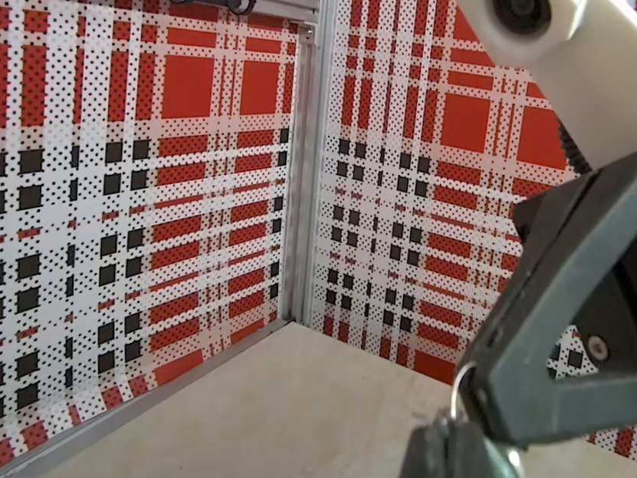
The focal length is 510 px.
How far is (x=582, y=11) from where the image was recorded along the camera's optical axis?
0.433 ft

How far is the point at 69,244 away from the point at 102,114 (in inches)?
5.21

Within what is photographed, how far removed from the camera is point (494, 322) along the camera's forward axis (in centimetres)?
11.3

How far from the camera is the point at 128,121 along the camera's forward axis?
626mm

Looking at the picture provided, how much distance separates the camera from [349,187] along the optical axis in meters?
0.825

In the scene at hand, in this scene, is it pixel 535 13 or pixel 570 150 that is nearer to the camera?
pixel 535 13

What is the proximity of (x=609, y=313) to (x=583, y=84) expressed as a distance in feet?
0.224

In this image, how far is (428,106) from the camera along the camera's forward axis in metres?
0.710

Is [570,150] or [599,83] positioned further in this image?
[570,150]

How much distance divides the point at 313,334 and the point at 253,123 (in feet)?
1.003

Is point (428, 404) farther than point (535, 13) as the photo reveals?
Yes

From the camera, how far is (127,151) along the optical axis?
2.090 feet

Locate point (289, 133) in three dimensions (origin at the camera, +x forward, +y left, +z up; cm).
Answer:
(82.7, 3.9, 15.6)

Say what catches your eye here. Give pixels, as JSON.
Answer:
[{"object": "small wire ring", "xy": [455, 392]}]

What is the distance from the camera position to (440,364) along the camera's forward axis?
2.619ft

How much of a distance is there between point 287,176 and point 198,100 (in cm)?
20.9

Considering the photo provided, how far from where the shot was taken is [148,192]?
0.678 meters

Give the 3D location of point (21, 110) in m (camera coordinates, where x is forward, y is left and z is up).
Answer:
(0.543, 0.261, 0.116)
